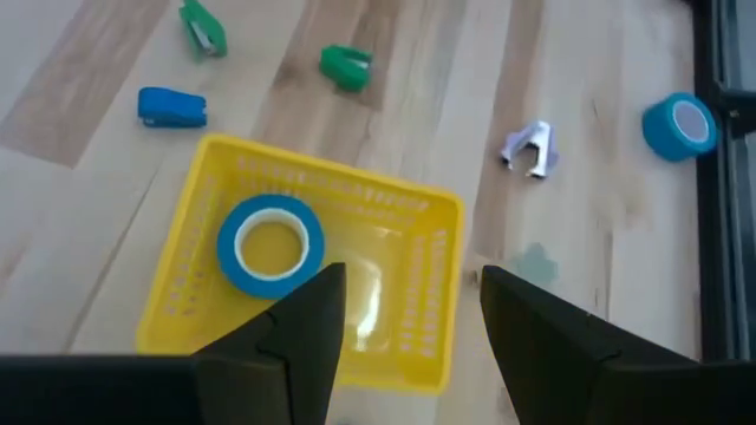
In the real world, how wide is the blue stapler @ 171,110? ~0.023m
Calculate the distance from the blue stapler @ 171,110 to the blue tape roll @ 266,208. ~0.087m
